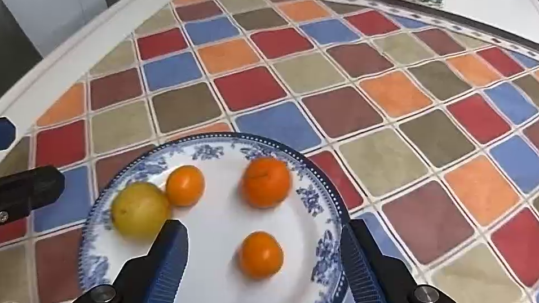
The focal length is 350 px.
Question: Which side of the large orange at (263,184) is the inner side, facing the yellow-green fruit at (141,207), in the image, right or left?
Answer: left

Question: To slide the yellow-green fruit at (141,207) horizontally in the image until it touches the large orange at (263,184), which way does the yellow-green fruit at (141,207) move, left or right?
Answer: right

